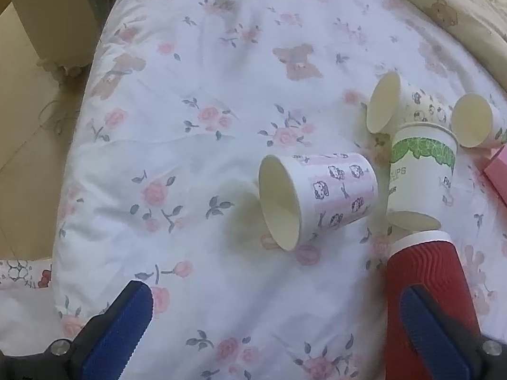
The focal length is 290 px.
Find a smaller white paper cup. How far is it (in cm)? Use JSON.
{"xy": [478, 124], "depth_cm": 28.5}
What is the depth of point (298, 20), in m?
0.34
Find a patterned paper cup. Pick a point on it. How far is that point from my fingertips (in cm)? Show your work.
Where the fingertips would meet: at (274, 277), depth: about 13.1 cm
Patterned paper cup: at (309, 195), depth: about 17.9 cm
Ahead = object depth - fingertip depth = 17.9 - 13.1 = 4.8 cm
Right of the fingertips: about 2.1 cm
Down from the fingertips: about -3.8 cm
Straight-line distance = sqrt(ahead^2 + right^2 + down^2) = sqrt(4.8^2 + 2.1^2 + (-3.8)^2) = 6.5 cm
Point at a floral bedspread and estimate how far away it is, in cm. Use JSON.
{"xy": [245, 43], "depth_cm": 30.0}
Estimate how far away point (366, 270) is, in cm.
23.5
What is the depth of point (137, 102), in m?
0.23
